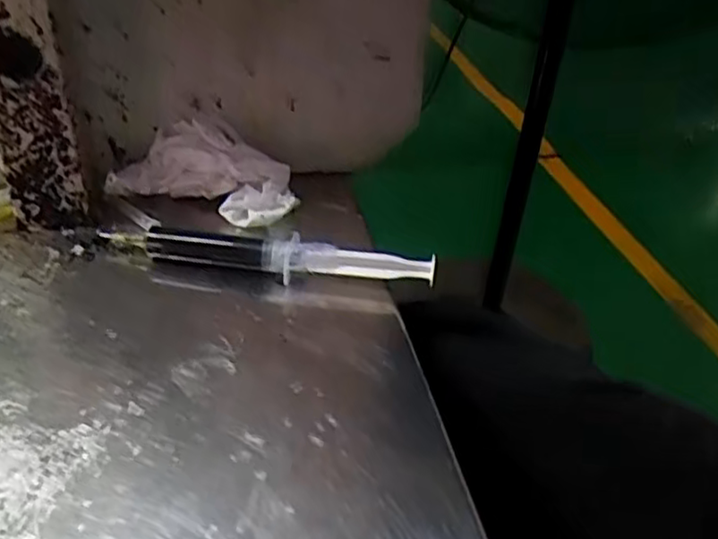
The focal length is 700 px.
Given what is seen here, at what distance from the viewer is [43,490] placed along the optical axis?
0.838ft

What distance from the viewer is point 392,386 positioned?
0.304 m

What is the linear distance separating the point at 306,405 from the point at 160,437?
0.060 metres

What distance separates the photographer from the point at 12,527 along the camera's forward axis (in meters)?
0.243

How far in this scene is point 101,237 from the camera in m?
0.375

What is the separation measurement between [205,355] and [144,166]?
5.47 inches

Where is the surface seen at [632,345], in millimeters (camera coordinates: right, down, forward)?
(561, 155, 1434)

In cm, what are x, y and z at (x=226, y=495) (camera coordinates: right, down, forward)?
(-4.8, 8.3, 25.6)

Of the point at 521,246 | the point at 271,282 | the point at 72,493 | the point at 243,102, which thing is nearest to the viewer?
the point at 72,493

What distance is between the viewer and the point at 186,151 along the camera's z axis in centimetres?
39.5

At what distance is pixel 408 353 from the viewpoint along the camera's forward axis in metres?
0.326

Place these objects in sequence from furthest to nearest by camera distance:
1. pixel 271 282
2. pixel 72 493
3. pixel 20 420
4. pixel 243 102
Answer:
1. pixel 243 102
2. pixel 271 282
3. pixel 20 420
4. pixel 72 493

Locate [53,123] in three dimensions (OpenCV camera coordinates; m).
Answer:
(-0.154, -0.074, 0.352)

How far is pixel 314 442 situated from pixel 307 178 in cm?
19.8

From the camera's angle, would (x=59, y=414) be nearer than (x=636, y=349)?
Yes

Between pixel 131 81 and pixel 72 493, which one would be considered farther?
pixel 131 81

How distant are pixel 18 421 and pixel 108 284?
0.087 meters

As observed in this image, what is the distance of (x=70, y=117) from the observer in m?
0.353

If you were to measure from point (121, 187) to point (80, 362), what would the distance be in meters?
0.125

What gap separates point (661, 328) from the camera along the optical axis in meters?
1.444

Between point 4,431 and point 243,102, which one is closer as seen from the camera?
point 4,431

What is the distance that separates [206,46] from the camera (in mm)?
386

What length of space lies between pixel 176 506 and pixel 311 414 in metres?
0.065
